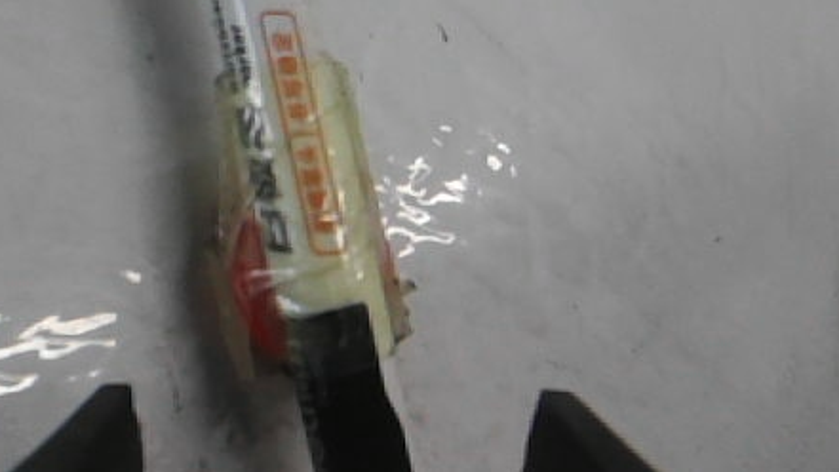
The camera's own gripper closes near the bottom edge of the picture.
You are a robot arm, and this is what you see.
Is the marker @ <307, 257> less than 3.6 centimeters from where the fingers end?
yes
